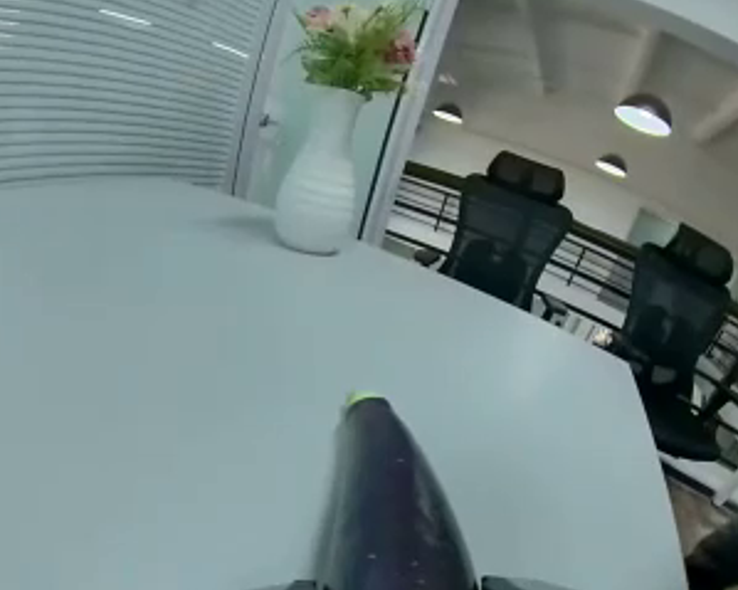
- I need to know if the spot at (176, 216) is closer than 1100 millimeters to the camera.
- yes
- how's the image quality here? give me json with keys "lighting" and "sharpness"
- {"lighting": "bright enough indoors", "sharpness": "a bit soft"}
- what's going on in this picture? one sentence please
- a dark purple eggplant is held at the bottom of a tilted view over a pale table, with a white vase of flowers and black office chairs beyond it.
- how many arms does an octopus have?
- eight
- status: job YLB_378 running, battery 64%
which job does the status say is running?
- YLB_378
